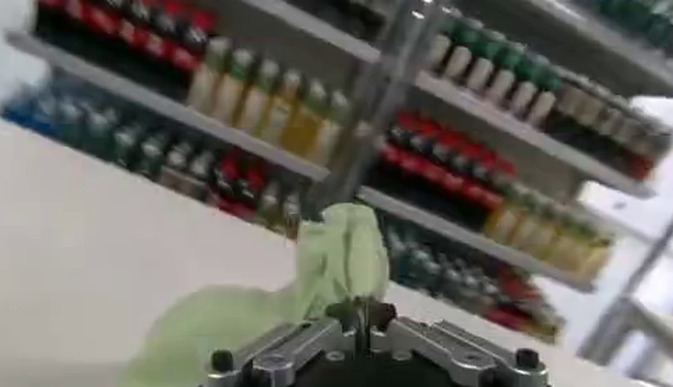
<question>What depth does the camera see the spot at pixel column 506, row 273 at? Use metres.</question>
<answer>1.65m</answer>
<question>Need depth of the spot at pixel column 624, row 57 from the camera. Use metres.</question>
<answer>1.40m</answer>
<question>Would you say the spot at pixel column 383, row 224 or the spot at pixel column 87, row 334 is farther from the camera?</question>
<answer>The spot at pixel column 383, row 224</answer>
